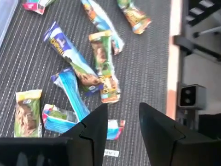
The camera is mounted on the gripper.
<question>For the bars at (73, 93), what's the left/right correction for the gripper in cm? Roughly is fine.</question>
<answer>left 7</answer>
